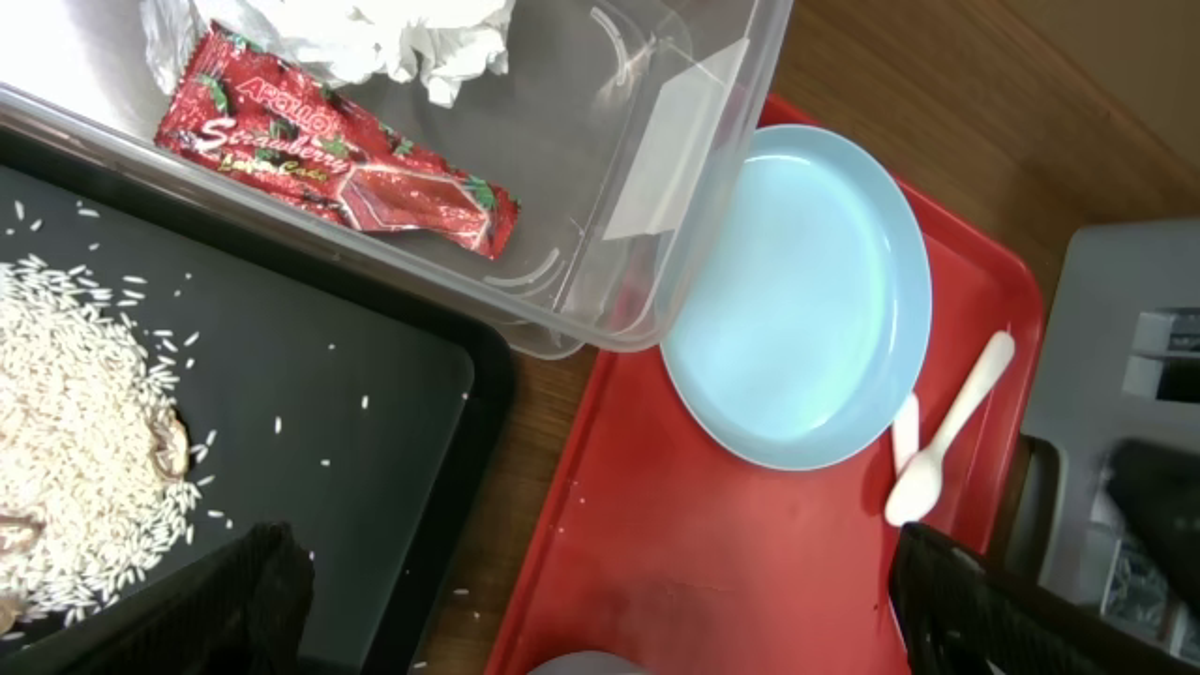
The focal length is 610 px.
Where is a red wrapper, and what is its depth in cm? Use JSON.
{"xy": [255, 122], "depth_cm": 23.4}
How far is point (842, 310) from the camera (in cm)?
35.7
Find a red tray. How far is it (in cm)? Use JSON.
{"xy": [709, 559], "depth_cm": 32.8}
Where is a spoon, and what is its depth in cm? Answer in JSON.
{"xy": [914, 495], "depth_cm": 36.4}
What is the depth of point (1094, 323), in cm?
41.1
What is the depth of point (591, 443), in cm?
30.1
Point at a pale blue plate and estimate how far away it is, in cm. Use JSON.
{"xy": [794, 347], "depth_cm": 34.4}
